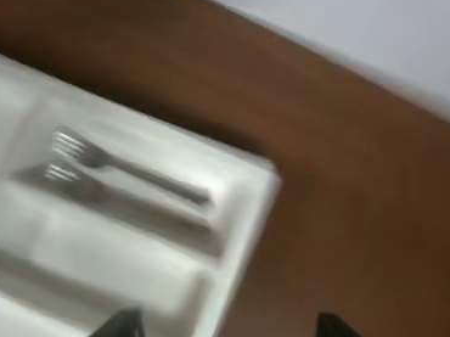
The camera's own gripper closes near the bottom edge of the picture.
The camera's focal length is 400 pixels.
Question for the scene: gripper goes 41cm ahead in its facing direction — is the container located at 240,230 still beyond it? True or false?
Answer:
false
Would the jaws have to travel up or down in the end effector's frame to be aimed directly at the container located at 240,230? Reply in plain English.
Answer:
It's down in the gripper's frame.
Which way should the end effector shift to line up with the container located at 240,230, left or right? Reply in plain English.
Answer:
Right, judging by the image.
